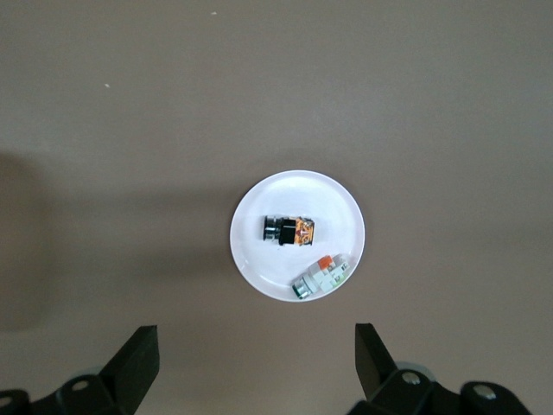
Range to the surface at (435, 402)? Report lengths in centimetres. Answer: 9.7
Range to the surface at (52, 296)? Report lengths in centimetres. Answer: 47.9
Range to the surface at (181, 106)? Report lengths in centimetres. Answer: 44.3
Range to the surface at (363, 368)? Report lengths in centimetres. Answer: 13.3
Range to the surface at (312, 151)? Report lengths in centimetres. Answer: 45.8
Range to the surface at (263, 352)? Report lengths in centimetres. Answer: 50.2
